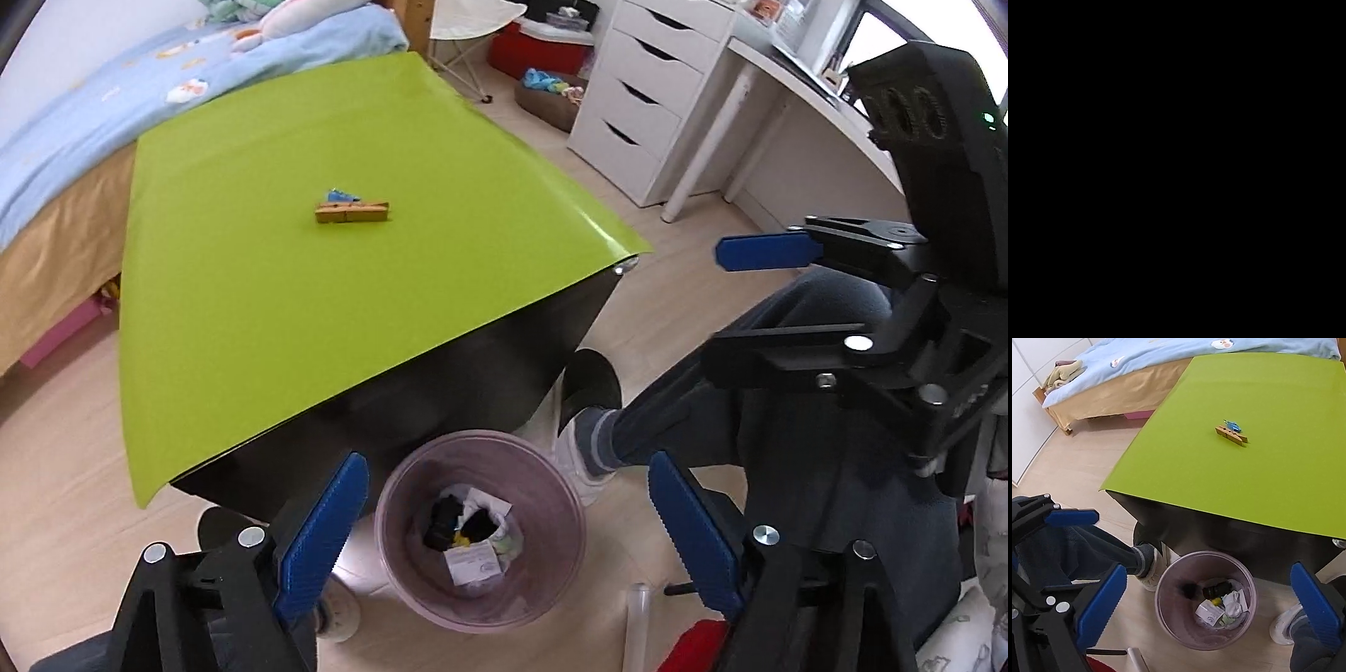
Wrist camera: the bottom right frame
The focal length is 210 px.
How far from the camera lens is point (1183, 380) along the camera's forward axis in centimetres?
50.4

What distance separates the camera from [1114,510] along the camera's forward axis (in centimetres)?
88.7

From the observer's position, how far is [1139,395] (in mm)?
888

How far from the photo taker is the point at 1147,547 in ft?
1.991

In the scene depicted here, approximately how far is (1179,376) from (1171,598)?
0.781 m

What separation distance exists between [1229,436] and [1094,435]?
4.331 feet

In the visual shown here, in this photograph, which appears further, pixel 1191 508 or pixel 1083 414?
pixel 1083 414

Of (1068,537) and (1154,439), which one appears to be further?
(1154,439)

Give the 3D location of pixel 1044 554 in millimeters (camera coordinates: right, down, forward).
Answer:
(-208, 72, 260)

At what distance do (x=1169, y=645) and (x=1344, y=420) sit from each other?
0.724 metres

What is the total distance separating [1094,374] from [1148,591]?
3.493 feet

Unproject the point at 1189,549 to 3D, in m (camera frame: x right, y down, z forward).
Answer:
(0.027, 0.114, 0.519)

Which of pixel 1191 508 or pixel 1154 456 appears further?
pixel 1154 456

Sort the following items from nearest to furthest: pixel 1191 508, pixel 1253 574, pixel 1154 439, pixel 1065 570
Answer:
pixel 1191 508 < pixel 1065 570 < pixel 1154 439 < pixel 1253 574

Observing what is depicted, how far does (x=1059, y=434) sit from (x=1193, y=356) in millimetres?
1633

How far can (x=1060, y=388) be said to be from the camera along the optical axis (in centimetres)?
108.4

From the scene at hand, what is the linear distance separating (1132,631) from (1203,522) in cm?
51.8

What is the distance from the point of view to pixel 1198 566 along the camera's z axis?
477 mm

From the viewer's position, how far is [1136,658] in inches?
19.81

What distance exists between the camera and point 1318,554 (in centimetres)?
23.6

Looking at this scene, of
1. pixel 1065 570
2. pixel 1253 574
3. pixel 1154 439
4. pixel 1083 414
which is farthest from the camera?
pixel 1083 414

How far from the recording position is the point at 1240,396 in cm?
37.5

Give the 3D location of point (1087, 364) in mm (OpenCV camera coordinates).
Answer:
(-744, -1051, 1186)
